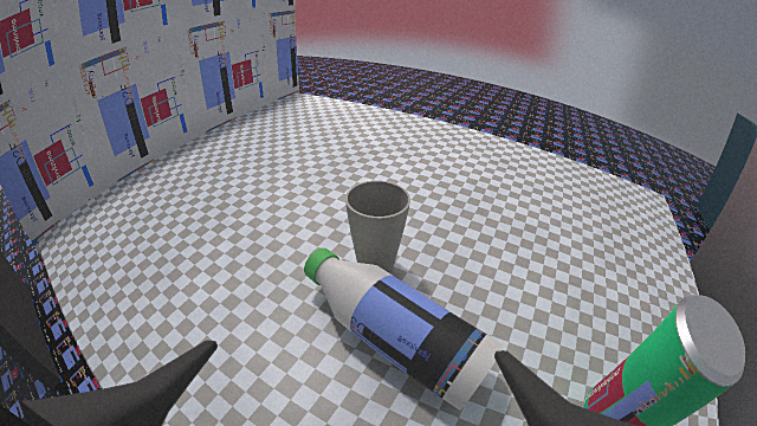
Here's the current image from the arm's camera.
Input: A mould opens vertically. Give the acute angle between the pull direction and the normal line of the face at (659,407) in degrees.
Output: 90
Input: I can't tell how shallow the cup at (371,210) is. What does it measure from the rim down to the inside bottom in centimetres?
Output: 7.8
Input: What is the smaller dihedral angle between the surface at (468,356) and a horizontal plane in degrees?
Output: 15
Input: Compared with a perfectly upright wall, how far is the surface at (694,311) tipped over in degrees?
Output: 90
